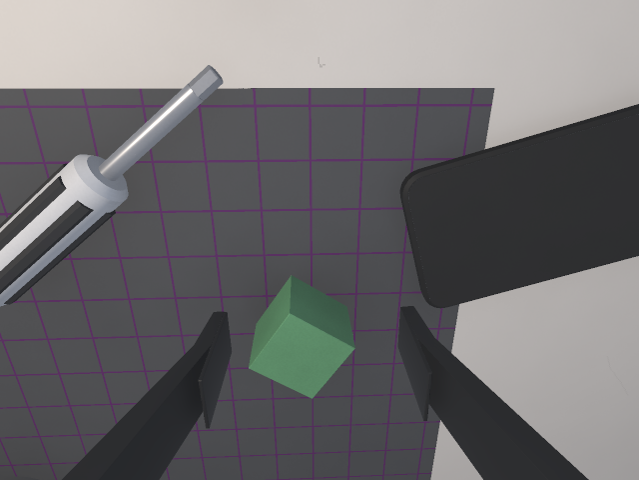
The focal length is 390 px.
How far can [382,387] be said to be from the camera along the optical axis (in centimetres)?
21.3

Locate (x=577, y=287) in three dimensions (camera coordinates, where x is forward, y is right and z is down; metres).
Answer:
(0.194, 0.128, 0.023)

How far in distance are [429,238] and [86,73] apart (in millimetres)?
151

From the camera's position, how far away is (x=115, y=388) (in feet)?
0.673

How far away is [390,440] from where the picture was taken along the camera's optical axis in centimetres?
22.9

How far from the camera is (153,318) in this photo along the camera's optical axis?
189 mm

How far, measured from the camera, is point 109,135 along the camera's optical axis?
0.155 metres

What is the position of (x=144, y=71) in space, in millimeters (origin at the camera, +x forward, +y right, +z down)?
(147, -66, -63)

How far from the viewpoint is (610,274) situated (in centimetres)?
19.2

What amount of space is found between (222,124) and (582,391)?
9.38 inches

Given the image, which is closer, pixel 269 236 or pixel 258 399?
pixel 269 236

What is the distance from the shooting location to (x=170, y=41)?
144mm

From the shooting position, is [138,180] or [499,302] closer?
[138,180]

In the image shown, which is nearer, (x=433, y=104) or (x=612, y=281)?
(x=433, y=104)

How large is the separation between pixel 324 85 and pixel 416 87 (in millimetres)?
36

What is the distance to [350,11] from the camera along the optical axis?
5.61 inches

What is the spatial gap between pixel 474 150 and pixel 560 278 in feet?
0.268
